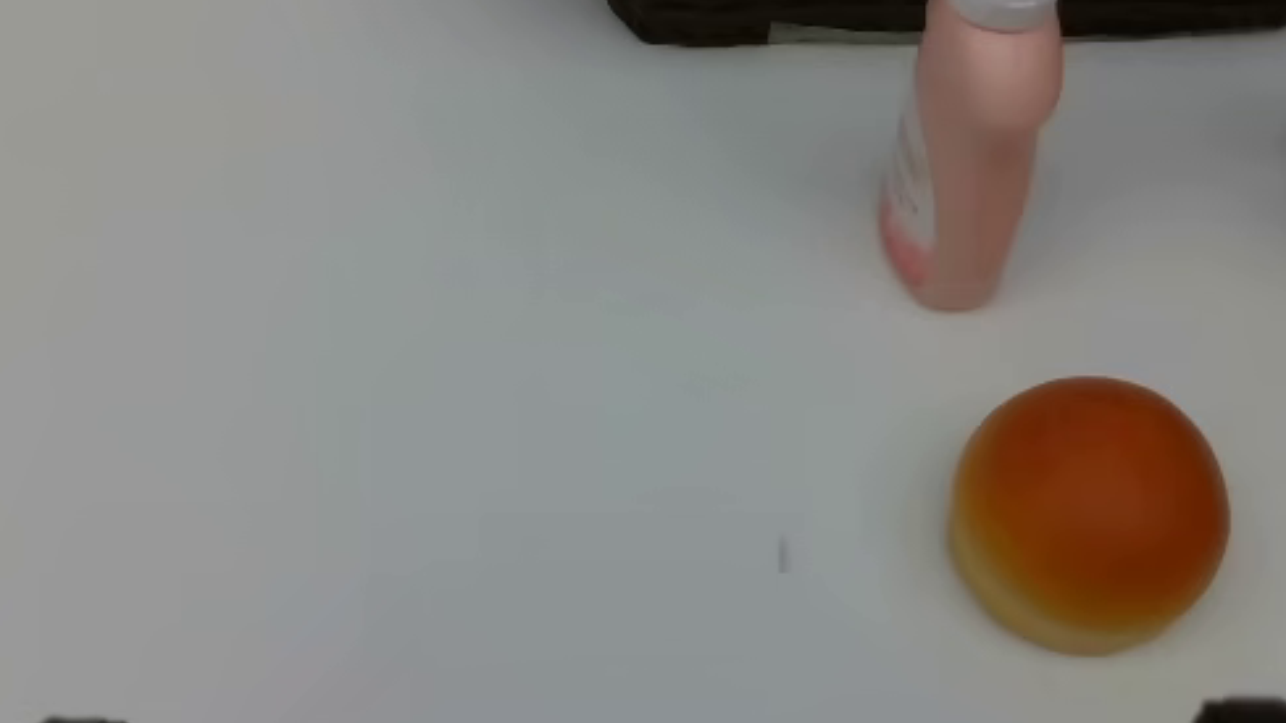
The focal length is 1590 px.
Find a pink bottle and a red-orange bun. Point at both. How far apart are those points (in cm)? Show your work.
Pink bottle: pixel (971, 127), depth: about 42.1 cm
Red-orange bun: pixel (1090, 511), depth: about 38.6 cm
Offset in the image plane: about 9.9 cm
Depth offset = 42.1 - 38.6 = 3.5 cm
Total distance = sqrt(offset in the image plane^2 + depth offset^2) = sqrt(9.9^2 + 3.5^2) = 10.5 cm
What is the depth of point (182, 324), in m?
0.47
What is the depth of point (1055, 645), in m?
0.41
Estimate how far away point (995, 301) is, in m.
0.48
